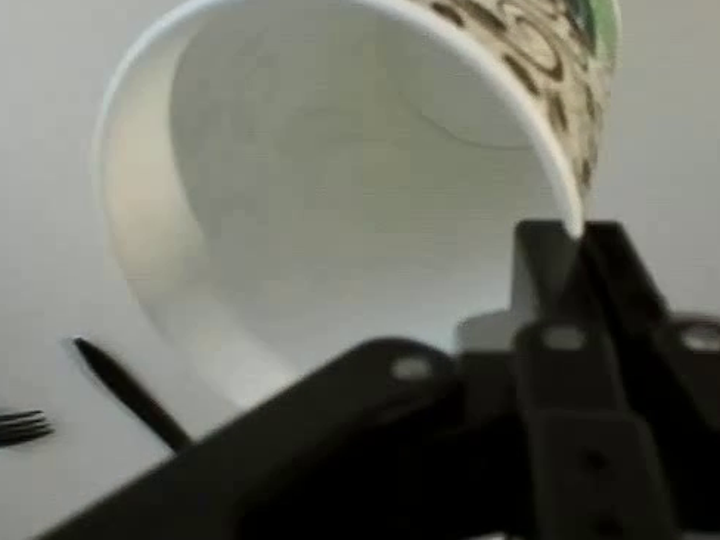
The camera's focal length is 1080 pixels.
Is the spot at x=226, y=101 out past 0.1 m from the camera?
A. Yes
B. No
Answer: A
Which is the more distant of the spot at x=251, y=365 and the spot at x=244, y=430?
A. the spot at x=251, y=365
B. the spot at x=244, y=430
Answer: A
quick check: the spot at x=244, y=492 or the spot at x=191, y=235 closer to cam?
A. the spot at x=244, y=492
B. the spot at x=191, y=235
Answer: A
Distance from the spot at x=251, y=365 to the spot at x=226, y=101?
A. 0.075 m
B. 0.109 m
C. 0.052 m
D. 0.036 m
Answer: C
